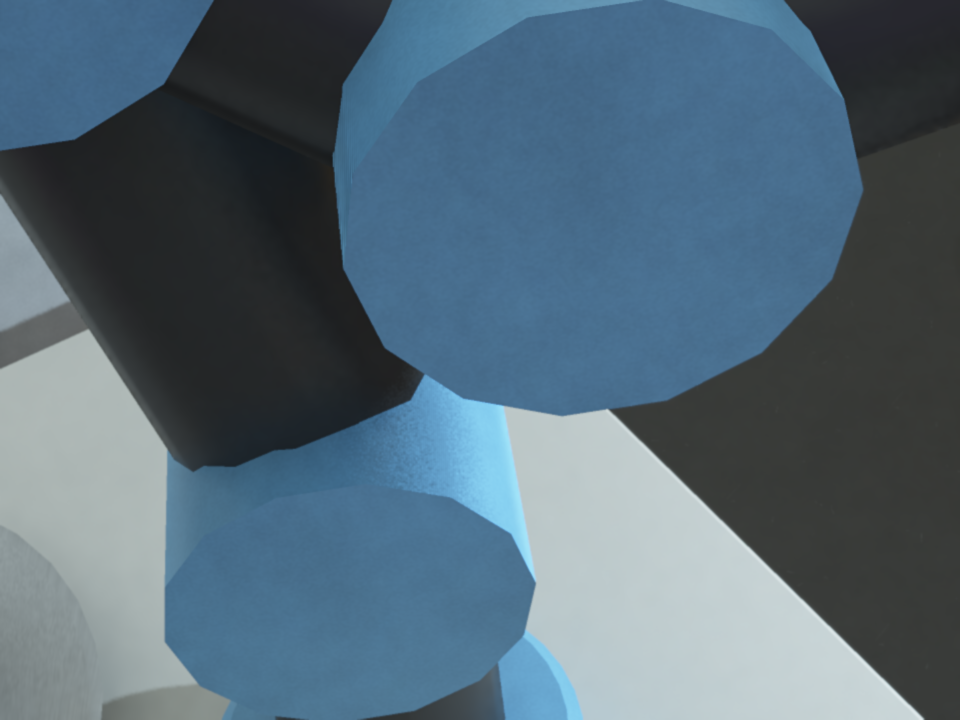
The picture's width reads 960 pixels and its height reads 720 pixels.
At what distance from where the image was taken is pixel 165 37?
240 millimetres

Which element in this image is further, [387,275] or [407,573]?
[407,573]

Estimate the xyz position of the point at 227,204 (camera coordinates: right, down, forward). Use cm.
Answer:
(-4.3, -2.6, 28.1)

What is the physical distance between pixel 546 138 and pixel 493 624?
14.4cm

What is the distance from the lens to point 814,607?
155.9 centimetres

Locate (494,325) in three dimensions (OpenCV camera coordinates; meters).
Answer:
(0.002, -0.005, 0.249)

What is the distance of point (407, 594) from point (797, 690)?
0.606 ft

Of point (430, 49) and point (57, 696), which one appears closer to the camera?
point (430, 49)

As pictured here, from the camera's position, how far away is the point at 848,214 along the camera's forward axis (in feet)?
0.80

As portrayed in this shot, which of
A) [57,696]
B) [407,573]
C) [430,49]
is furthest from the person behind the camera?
[57,696]

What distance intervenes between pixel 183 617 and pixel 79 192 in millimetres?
97

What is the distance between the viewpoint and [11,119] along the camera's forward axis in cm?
24.7

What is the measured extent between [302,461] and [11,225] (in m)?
0.38

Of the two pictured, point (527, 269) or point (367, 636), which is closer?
point (527, 269)

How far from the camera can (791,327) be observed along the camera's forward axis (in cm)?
183.4

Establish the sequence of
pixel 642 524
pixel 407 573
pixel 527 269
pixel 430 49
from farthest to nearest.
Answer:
pixel 642 524, pixel 407 573, pixel 527 269, pixel 430 49

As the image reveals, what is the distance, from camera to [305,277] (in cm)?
29.9

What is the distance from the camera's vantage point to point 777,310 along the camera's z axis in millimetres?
254

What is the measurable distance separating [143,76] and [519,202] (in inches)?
2.33

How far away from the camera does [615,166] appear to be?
9.11 inches

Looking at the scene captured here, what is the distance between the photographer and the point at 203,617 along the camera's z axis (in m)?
0.33

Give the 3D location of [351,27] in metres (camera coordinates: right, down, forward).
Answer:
(-0.018, -0.047, 0.238)

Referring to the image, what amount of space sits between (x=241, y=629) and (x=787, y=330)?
1548mm
